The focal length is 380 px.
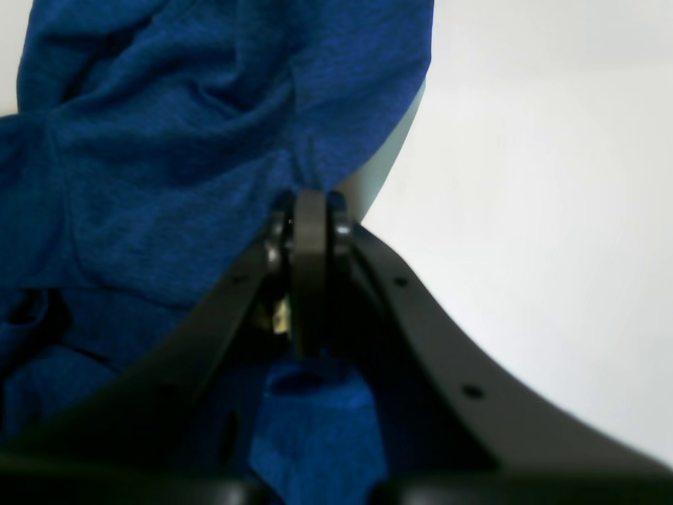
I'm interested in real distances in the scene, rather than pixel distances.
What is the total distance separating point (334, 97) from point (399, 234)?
2.45 inches

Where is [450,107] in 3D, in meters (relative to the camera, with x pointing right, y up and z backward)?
(0.047, 0.060, -0.161)

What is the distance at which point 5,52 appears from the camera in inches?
6.70

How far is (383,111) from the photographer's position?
0.456 feet

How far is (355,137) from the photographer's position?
13.5 cm

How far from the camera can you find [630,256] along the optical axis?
16.1 cm

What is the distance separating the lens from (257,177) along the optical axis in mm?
141

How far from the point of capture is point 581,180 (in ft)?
0.523

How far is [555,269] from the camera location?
16.3 cm

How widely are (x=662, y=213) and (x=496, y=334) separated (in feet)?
0.264

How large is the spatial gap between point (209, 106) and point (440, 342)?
0.125m

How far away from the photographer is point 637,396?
165mm

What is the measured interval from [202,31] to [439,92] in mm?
96

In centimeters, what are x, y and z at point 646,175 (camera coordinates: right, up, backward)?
(12.3, 3.1, -15.8)

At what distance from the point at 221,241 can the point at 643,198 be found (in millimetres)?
167

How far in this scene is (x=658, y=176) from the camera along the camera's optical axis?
0.158 metres

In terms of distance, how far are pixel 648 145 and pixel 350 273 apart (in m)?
0.144

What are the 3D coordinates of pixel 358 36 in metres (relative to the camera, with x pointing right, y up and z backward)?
(0.008, 0.077, -0.136)
